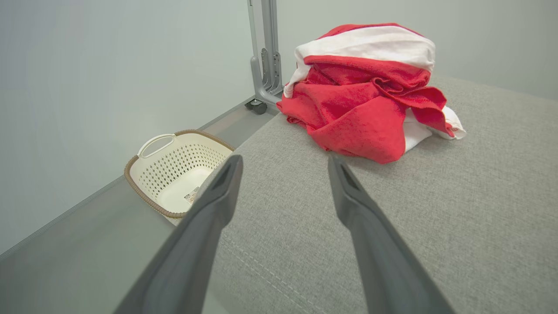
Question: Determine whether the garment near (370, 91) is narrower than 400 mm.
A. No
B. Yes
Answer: B. Yes

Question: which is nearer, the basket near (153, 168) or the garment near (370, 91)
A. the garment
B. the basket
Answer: A. the garment

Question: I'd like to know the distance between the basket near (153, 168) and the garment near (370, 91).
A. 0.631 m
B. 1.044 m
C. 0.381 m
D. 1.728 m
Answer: A. 0.631 m

